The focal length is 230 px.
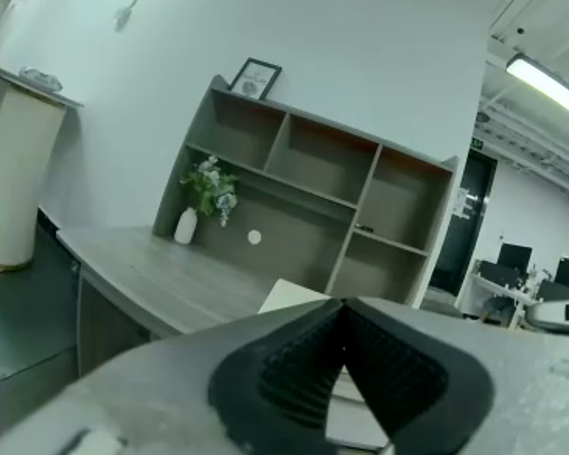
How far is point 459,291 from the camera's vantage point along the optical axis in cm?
288.4

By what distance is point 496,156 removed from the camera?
2.619 meters

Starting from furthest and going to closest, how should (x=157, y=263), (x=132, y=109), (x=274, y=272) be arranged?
(x=132, y=109), (x=274, y=272), (x=157, y=263)

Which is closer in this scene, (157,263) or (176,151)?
(157,263)

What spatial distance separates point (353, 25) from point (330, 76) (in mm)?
287

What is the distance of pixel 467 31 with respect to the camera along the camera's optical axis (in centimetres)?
60.5

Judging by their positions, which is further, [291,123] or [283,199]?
[283,199]

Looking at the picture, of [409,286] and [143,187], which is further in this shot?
[143,187]

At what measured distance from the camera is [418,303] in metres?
0.761

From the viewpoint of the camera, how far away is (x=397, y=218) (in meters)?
0.750

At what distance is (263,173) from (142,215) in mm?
627

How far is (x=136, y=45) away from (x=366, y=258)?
152.9 centimetres

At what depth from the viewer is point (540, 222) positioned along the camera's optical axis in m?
2.508

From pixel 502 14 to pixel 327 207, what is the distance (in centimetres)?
206.2

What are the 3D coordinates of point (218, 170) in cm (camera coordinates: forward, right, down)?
(76.0, -22.0, -18.2)

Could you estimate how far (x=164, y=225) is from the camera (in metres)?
0.834

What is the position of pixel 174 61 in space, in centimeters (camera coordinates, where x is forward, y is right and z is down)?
(91.1, -55.1, -73.7)

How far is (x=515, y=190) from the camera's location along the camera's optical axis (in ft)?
8.493

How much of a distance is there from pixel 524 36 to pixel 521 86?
0.668 m

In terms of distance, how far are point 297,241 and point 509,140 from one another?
3.652 m

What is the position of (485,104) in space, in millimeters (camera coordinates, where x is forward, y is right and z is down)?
(1678, 2114, -1255)

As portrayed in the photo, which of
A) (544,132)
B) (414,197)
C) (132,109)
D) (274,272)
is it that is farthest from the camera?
(544,132)

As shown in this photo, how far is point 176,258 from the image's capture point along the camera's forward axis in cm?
72.3
